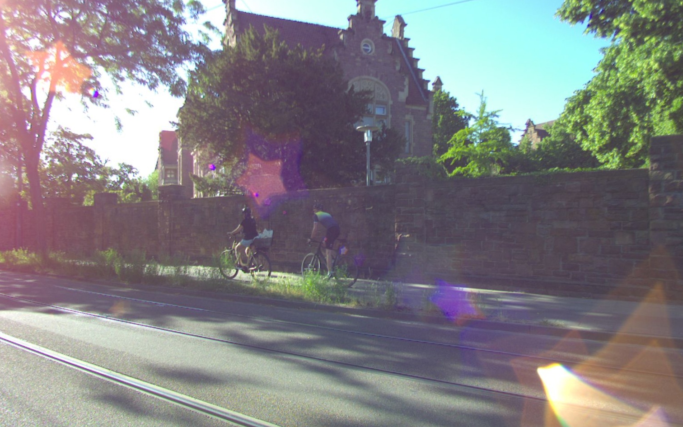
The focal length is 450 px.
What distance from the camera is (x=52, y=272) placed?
13.6 meters

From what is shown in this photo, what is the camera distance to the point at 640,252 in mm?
8406

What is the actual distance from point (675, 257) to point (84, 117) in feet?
68.8

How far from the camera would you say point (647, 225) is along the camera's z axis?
835cm

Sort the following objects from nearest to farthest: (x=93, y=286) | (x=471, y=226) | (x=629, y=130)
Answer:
(x=471, y=226), (x=93, y=286), (x=629, y=130)

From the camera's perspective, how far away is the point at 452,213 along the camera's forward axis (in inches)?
401

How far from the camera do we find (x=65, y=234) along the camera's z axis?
20209 mm

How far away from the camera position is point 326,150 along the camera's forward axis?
1825 centimetres

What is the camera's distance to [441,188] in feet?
33.8

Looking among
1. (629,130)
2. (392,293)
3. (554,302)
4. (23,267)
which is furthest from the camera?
(629,130)

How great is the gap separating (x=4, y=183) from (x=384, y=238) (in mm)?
64782

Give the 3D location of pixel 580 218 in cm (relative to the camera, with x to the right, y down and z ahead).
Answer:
(442, 9, 885)

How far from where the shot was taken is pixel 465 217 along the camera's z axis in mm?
10045

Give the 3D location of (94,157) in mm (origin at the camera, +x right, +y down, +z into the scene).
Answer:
(-24708, -5481, 43006)

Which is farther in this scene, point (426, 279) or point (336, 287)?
point (426, 279)

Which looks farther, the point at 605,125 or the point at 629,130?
the point at 629,130

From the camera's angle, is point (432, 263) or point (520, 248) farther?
point (432, 263)

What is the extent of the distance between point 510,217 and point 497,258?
0.87 meters

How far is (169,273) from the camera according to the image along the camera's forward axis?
431 inches

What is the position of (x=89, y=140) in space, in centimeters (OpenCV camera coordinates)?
(-2484, -699, 4239)

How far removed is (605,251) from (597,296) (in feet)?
2.70

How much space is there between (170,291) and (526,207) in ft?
25.7

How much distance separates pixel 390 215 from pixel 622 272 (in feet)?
15.3
